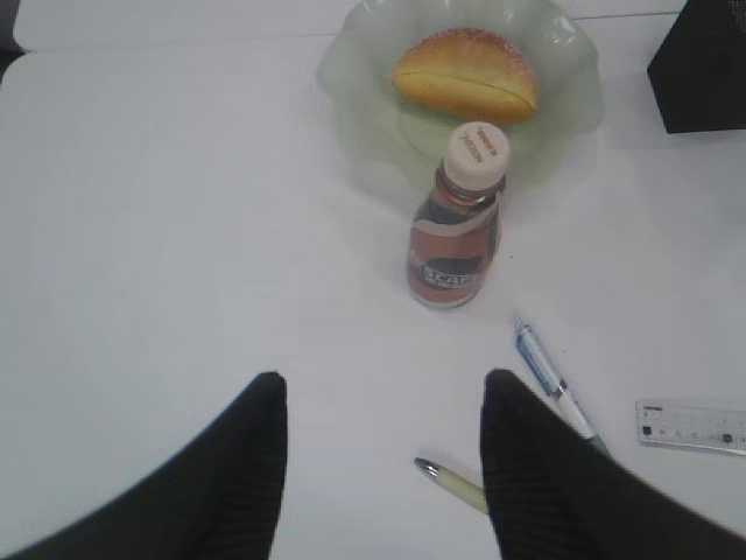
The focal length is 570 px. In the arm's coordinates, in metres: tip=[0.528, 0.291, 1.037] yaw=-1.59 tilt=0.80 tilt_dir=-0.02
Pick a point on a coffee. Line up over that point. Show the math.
Coffee: at (457, 223)
Going straight down, the gripper lands at: (372, 490)
Gap right in the picture ≈ 0.043 m
Gap up in the picture ≈ 0.129 m
Picture right, in the arm's axes = (cos(yaw), sin(yaw)) = (cos(-1.59), sin(-1.59)) = (-0.019, -1.000)
Picture up, in the arm's axes = (-sin(yaw), cos(yaw)) = (1.000, -0.019)
Move = gap right × picture right + gap up × picture up = 0.043 × (-0.019, -1.000) + 0.129 × (1.000, -0.019) = (0.128, -0.045) m
Goal = tip + move = (0.528, 0.291) + (0.128, -0.045) = (0.656, 0.246) m
Length of the move = √(0.128² + (-0.045)²) = 0.136 m
Lined up already (within 0.02 m)? 0.136 ≥ 0.02, so no
